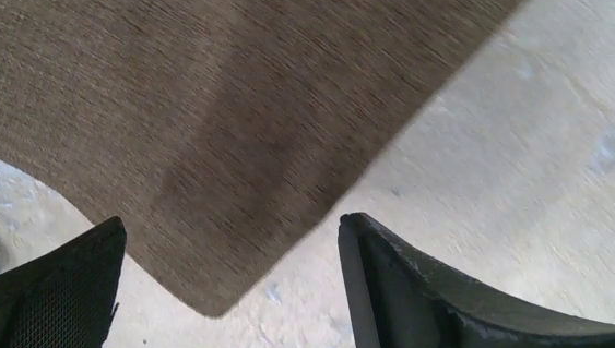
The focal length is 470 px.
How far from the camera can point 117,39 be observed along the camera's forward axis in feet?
0.45

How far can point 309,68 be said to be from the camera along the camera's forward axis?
0.450 ft

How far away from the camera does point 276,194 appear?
164 mm

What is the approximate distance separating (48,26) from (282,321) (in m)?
0.15

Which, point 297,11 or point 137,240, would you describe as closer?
point 297,11

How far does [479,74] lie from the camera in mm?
139

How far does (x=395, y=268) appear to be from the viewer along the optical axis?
10.6cm

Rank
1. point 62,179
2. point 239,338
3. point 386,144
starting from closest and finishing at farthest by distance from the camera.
point 386,144 < point 62,179 < point 239,338

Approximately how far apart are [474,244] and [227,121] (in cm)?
10.0

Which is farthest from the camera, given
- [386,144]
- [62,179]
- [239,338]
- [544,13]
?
[239,338]

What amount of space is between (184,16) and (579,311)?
18.4 centimetres

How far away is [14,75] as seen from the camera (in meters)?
0.15

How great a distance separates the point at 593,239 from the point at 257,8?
139 mm

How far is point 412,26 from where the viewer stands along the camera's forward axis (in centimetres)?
12.9

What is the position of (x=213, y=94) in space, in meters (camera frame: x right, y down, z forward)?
(-0.030, -0.025, 0.146)

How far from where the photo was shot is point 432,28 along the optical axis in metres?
0.13

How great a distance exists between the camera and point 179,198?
0.559 ft

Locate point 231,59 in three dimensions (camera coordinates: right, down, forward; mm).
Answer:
(-23, -35, 139)

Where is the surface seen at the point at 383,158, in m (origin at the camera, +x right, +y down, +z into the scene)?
(0.025, -0.005, 0.158)

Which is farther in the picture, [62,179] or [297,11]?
[62,179]

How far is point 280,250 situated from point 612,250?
0.12 metres

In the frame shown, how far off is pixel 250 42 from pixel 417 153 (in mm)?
65
